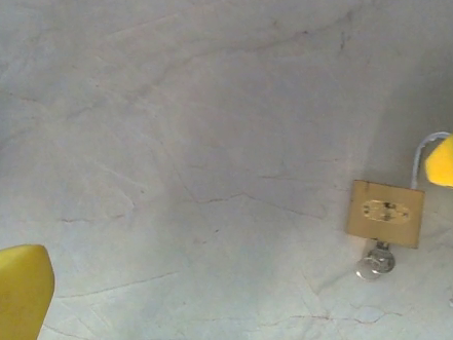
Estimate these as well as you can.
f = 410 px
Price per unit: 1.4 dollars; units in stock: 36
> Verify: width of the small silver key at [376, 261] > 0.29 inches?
yep
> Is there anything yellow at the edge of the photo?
Yes, there are yellow parts at the left and right edges.
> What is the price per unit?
The price per unit is 1.4 dollars.
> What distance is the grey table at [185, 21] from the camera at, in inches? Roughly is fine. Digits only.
13
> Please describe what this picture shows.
A squarish tan object with a curved grey piece above it and a small shiny piece below it is on a grey, veined surface, with yellow gripper tips at the left and right edges.
